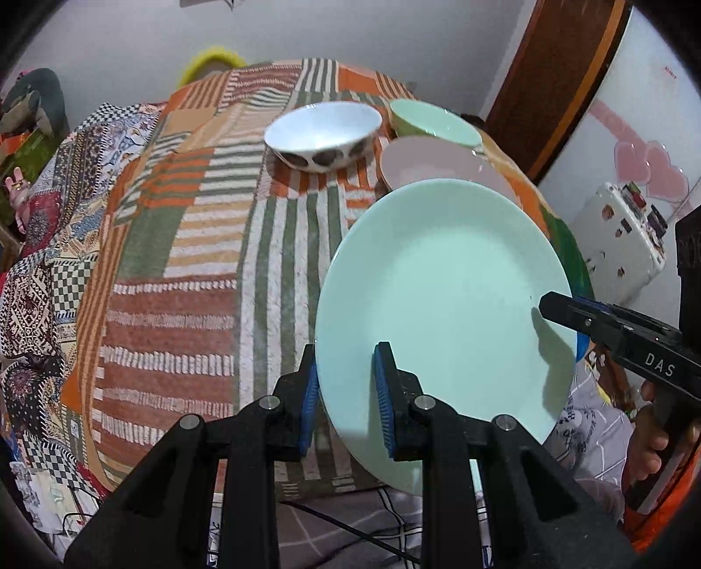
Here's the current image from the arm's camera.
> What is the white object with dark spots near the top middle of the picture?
It is a white bowl with dark spots on its outside.
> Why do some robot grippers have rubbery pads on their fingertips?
The soft pads add grip so that objects are less likely to slip or get damaged.
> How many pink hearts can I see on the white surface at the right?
There are two pink hearts.
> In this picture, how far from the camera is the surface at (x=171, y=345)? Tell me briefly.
It's 7.6 in away.
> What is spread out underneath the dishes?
A striped patchwork blanket
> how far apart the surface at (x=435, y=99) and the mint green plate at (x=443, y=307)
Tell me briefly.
85.0 in or so.
